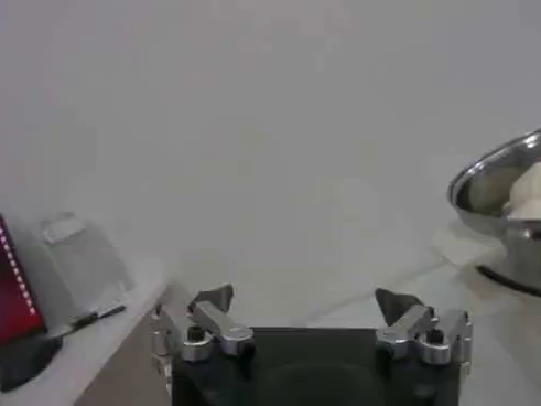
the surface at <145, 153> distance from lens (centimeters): 69
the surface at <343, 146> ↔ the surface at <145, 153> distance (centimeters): 37
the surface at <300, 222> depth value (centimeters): 70
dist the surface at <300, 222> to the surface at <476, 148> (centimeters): 34
